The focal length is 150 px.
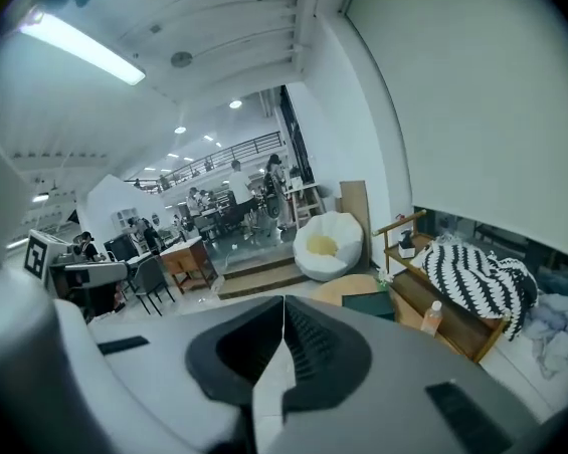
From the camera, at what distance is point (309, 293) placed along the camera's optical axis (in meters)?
1.60

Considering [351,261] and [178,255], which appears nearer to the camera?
[351,261]

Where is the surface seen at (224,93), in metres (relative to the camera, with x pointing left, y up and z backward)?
(0.884, 1.951, -1.710)

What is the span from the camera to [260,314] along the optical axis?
8.7cm

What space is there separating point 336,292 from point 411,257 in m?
0.49

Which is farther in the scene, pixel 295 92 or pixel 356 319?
pixel 295 92

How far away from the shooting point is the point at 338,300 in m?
0.83

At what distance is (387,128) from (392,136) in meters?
0.07

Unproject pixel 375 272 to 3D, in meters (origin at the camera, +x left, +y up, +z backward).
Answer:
(-1.036, -0.526, -1.535)

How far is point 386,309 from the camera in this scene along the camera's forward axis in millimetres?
583

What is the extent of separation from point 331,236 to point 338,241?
14.2 centimetres

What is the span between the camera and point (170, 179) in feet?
12.09

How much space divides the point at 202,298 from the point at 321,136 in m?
3.01

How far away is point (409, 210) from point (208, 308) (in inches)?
97.67

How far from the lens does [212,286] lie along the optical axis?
2259 millimetres

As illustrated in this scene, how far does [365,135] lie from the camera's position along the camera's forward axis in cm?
103.7

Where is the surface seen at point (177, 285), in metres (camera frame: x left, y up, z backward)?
(1.796, -0.999, -2.185)

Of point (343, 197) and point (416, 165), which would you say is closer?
point (416, 165)

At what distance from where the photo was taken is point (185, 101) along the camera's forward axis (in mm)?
1646

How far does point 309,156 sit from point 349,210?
1904 mm

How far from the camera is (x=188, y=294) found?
85.59 inches

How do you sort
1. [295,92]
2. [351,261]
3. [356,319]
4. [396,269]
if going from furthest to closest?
[295,92], [351,261], [396,269], [356,319]

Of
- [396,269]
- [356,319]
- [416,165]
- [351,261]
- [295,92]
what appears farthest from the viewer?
[295,92]
